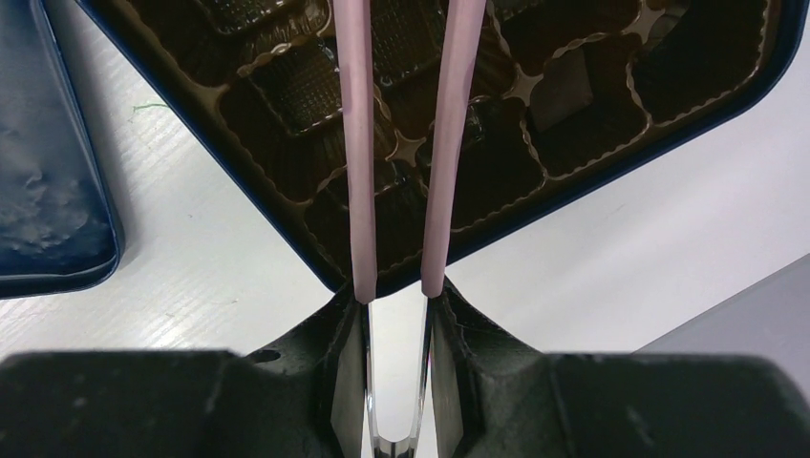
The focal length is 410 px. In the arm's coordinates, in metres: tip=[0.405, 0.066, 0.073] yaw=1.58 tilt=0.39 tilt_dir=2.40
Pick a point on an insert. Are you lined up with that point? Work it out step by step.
Insert: pixel (573, 105)
Spot straight below the gripper: (385, 244)
Gap right in the image ≈ 0.079 m
Gap up in the image ≈ 0.047 m
Image right, in the arm's axes = (cos(yaw), sin(yaw)) = (cos(1.58), sin(1.58)) = (-0.009, 1.000)
Image up, in the arm's axes = (-sin(yaw), cos(yaw)) = (-1.000, -0.009)
Move = gap right · image right + gap up · image up = 0.079 · (-0.009, 1.000) + 0.047 · (-1.000, -0.009) = (-0.048, 0.079) m
New position = tip + move = (0.405, 0.066) + (-0.048, 0.079) = (0.357, 0.145) m
Distance to move = √((-0.048)² + 0.079²) = 0.092 m
Lined up (within 0.02 m)? 0.092 ≥ 0.02, so no
